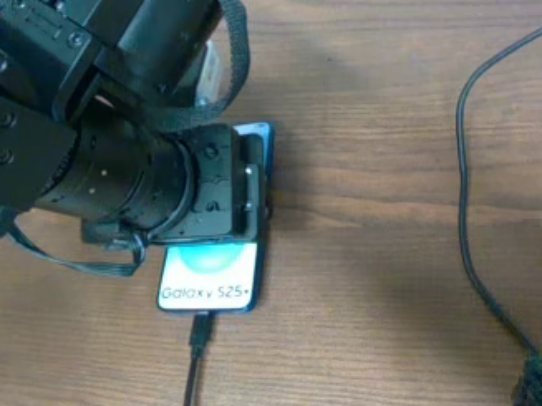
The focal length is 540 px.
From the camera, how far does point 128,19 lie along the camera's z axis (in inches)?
8.29

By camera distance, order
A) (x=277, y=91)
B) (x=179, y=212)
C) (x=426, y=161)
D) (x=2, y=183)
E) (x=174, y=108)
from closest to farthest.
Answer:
1. (x=2, y=183)
2. (x=174, y=108)
3. (x=179, y=212)
4. (x=426, y=161)
5. (x=277, y=91)

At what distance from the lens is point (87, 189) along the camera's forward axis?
0.762 feet

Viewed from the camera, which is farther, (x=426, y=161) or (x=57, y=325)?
(x=426, y=161)

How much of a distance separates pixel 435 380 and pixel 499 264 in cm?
9.2

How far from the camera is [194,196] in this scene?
1.010ft

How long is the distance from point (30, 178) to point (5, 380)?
0.807 ft

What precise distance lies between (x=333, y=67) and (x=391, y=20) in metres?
0.071

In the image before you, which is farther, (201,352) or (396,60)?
(396,60)

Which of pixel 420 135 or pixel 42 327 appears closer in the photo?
pixel 42 327

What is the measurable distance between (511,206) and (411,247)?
0.076 metres

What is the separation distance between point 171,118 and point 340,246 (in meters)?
0.185

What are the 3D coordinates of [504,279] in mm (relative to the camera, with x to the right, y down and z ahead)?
(153, 51, 366)

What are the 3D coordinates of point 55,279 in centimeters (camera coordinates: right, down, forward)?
(-16.8, 5.9, 40.4)

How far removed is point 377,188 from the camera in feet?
1.351

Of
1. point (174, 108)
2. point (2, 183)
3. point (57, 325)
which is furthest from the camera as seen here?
point (57, 325)

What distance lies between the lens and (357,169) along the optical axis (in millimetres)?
422

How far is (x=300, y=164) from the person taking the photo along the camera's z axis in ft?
1.412

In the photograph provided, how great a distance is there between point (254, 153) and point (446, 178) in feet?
0.524

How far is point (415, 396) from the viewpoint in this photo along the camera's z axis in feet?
1.097

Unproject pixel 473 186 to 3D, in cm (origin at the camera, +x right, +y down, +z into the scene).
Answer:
(14.5, -1.1, 40.4)

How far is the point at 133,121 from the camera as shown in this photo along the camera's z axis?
0.816 ft

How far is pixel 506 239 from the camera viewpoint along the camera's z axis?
1.247 ft
